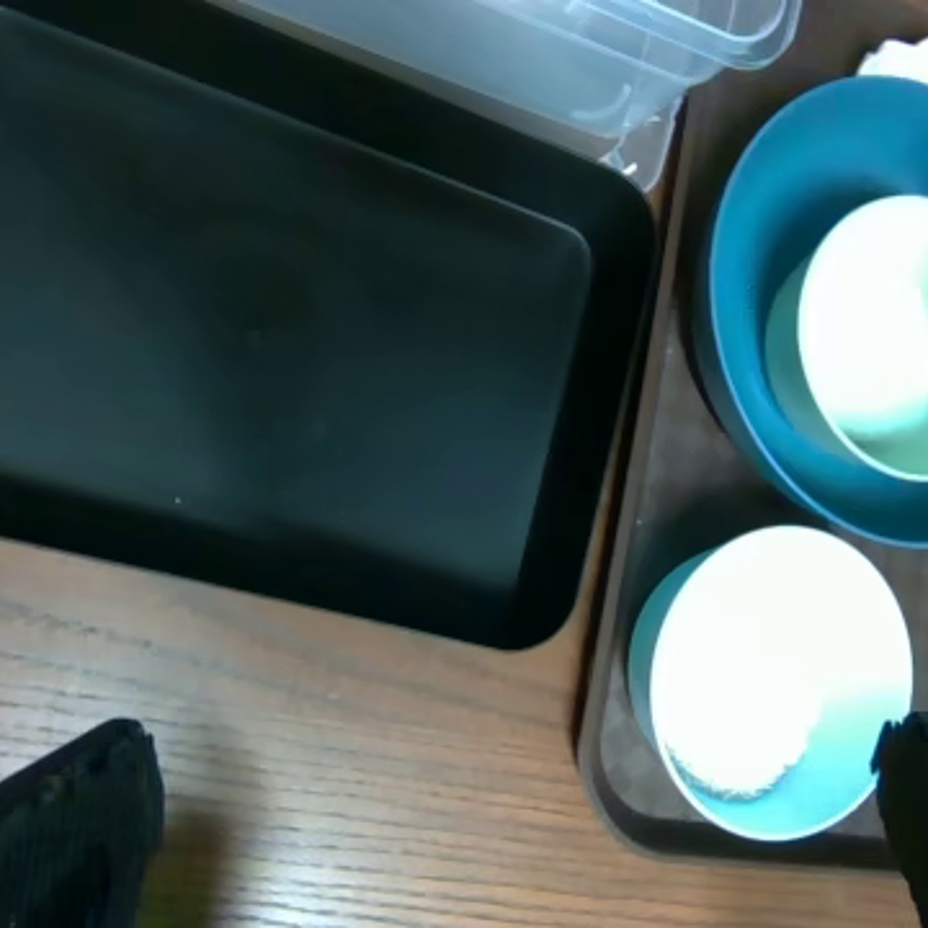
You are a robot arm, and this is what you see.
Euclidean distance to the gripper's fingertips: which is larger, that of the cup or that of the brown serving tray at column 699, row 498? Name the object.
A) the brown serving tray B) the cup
B) the cup
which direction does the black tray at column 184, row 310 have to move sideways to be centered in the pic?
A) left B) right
B) right
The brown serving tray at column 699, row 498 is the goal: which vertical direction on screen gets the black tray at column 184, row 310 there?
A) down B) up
A) down
